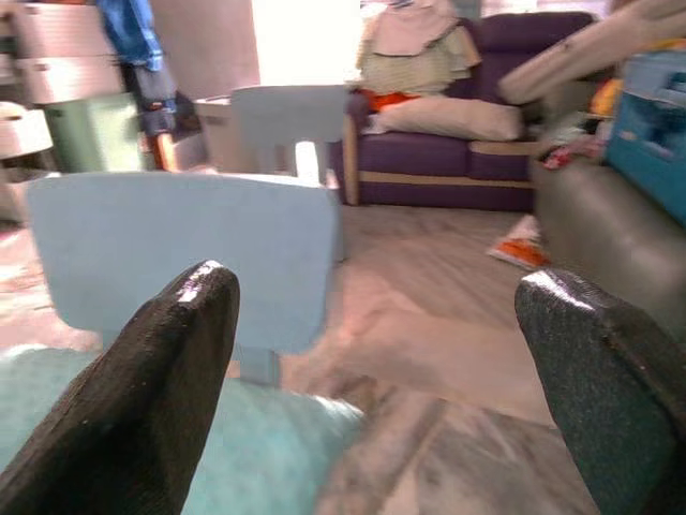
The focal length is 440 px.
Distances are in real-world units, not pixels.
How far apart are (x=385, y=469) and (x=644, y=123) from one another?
926 mm

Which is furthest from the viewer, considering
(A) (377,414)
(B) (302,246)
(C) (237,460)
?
(A) (377,414)

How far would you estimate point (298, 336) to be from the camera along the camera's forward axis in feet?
1.601

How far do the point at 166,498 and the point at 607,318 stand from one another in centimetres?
7.5

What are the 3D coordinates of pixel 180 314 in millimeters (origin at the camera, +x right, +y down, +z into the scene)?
(-27, 11, 73)

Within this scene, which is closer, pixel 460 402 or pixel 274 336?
pixel 274 336

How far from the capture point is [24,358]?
477 millimetres

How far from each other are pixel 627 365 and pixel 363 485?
0.932 meters

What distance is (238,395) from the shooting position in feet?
1.406

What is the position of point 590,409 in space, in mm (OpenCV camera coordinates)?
(43, 27, 75)

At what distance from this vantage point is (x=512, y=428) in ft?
3.224

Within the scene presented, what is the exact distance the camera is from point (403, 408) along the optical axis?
3.442 feet

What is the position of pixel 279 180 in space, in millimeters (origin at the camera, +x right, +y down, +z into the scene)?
(-65, -71, 461)

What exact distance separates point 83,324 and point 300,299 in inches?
11.48

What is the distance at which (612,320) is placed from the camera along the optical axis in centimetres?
7.1

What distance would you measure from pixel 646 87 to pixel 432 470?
94.5 centimetres

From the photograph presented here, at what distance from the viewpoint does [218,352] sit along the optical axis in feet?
0.268

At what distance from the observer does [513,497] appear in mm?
843

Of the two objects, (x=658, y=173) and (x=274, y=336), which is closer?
(x=274, y=336)

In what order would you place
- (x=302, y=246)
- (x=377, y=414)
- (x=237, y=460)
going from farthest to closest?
(x=377, y=414) → (x=302, y=246) → (x=237, y=460)

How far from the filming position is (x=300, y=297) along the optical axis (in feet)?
1.563

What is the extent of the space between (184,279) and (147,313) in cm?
1.6

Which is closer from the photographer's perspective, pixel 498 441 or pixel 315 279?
pixel 315 279
